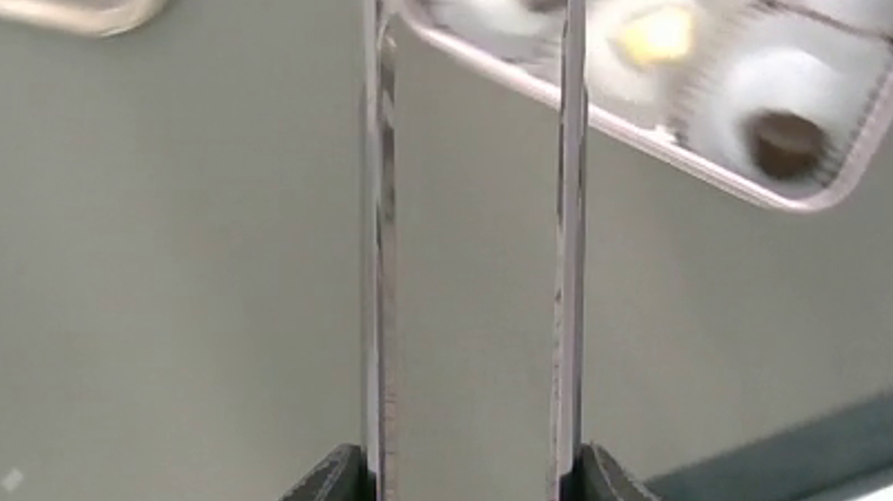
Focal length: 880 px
are my fingertips left of the open pink box at (851, 152)?
Yes.
Right or left: which way would the chocolate at (787, 143) need to move to be horizontally centred in the frame?
Left.
